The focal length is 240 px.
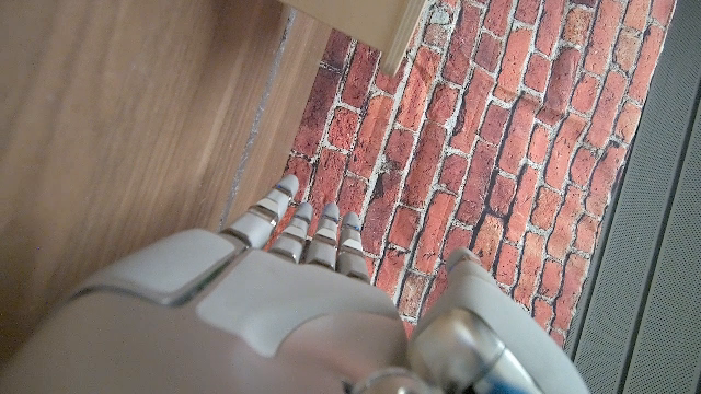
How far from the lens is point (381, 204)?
0.56m

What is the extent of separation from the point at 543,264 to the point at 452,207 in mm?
283

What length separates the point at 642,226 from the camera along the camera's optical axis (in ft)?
3.50

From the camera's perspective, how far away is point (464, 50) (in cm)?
57.4

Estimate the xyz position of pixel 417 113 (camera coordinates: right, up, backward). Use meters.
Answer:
(0.146, 0.197, -0.565)

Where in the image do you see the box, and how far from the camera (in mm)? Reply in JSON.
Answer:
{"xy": [353, 16], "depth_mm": 132}

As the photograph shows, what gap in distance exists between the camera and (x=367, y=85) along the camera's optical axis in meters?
0.55

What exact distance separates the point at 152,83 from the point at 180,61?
0.068 feet

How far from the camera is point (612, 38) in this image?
0.61m

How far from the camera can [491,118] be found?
586mm

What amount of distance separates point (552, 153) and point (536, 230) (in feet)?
0.60

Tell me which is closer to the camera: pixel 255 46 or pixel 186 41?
pixel 186 41

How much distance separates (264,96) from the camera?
26.6 centimetres

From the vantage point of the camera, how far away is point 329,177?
1.758ft

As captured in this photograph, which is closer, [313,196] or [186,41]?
[186,41]

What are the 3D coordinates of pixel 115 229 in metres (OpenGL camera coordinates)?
(-0.119, -0.011, -0.122)

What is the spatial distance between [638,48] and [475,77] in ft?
1.42

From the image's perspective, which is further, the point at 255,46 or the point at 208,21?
the point at 255,46
